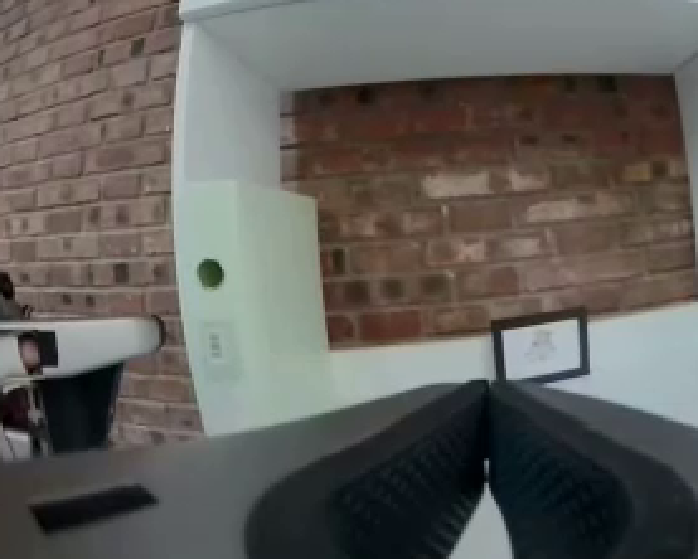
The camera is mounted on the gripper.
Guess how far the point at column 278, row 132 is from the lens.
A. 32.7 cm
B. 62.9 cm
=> B.
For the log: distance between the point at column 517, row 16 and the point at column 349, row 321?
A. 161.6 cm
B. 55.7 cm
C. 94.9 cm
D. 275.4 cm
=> B.
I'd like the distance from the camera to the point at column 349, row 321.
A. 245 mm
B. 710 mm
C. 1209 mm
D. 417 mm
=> B.
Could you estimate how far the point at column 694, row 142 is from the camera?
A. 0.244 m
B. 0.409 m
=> B.
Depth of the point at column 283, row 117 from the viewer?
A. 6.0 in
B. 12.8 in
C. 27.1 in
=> C.
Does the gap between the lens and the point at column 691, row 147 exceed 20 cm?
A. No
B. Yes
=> B.
